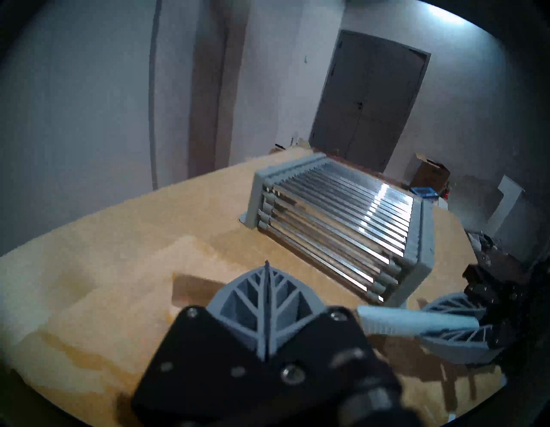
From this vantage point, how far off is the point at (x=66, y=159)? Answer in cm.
It's roughly 84.9 cm from the lens.
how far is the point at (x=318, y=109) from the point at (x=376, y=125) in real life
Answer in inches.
approx 43.8 in
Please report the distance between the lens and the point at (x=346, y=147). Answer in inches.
That's 150.1 in.
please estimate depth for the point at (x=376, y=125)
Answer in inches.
Maybe 134.4 in.
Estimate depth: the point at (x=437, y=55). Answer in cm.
Around 253.7 cm.
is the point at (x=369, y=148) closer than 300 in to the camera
yes
